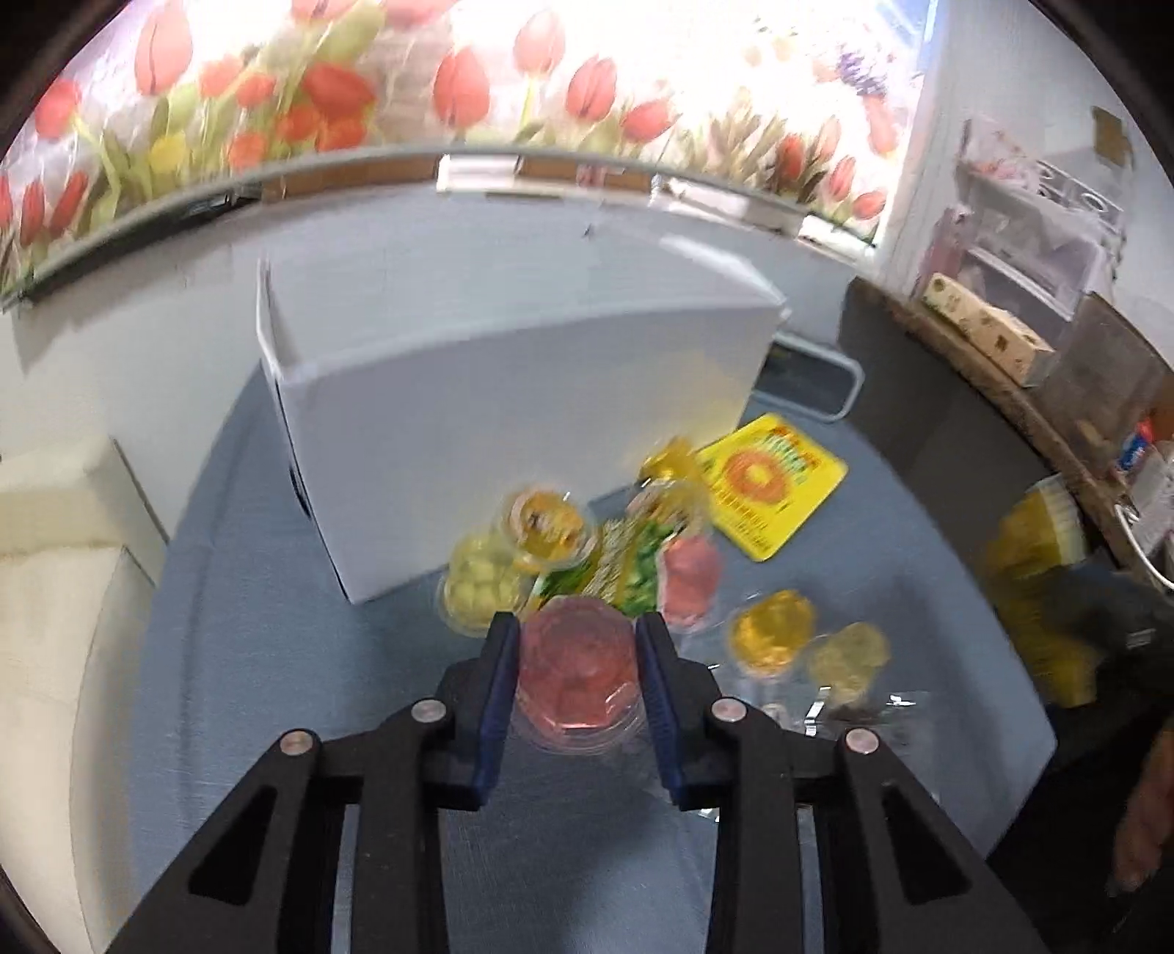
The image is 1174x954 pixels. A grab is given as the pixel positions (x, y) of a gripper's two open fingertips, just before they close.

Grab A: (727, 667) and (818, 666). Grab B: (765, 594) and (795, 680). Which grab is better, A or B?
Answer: B

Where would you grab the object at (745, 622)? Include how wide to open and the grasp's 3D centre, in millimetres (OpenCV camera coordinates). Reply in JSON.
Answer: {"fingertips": [[726, 607], [812, 662]], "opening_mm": 56, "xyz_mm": [97, 64, 207]}

